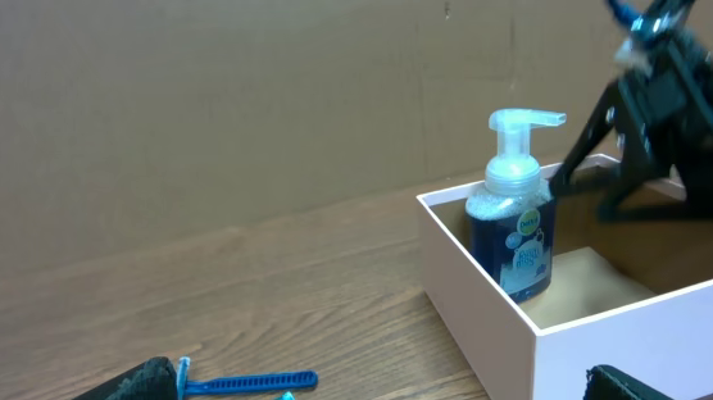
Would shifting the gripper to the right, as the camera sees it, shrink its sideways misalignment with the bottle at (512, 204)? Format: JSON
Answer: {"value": "yes"}
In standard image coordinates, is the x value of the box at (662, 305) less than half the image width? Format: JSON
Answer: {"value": "no"}
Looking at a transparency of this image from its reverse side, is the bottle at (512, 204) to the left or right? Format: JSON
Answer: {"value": "left"}
